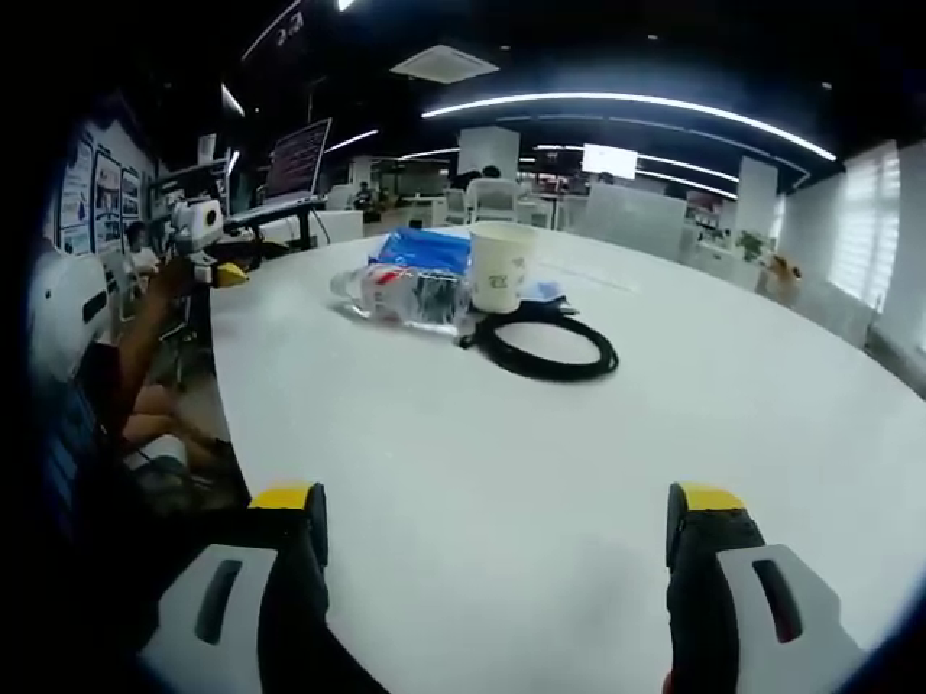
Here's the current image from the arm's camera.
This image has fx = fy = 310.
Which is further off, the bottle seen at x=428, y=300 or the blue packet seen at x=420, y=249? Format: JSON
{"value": "blue packet"}
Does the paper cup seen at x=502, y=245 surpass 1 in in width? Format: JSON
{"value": true}
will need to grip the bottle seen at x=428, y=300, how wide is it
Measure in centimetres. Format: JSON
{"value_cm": 5.9}
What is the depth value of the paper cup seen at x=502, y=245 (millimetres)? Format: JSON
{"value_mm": 272}
